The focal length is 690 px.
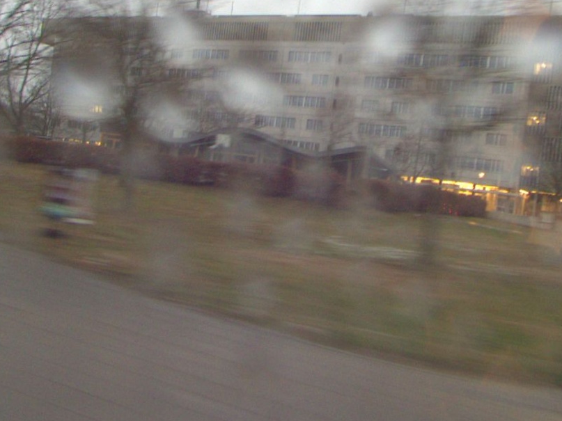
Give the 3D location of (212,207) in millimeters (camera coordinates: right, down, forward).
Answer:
(-3331, -158, 33093)

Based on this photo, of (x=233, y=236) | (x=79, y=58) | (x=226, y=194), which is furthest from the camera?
(x=226, y=194)

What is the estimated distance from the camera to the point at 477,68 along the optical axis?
17596 millimetres

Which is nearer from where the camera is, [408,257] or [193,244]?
[193,244]

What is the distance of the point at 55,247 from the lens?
33.6 feet

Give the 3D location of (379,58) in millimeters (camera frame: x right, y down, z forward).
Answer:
(2444, -3613, 17032)

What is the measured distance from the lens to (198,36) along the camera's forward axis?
2007 cm

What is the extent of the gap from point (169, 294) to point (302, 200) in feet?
108

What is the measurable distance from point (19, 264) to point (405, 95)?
11.4 metres

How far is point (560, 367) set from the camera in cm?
769

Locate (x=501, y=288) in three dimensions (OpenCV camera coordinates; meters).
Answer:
(4.69, 1.60, 14.84)

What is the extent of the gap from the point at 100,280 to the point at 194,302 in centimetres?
141

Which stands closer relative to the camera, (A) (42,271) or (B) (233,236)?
(A) (42,271)

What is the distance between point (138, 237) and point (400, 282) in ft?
17.1

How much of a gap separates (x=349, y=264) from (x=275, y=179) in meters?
25.8

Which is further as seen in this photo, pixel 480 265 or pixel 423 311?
pixel 480 265

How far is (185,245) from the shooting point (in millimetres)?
13726

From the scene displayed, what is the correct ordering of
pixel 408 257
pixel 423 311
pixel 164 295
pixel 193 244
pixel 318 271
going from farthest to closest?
pixel 408 257 > pixel 193 244 > pixel 318 271 > pixel 423 311 > pixel 164 295

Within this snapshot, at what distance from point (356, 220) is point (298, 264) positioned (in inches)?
966

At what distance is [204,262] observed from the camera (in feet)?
36.0

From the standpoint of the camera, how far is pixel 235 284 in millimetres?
9504

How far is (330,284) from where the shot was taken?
11.0 m

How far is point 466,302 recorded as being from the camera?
11.5 meters
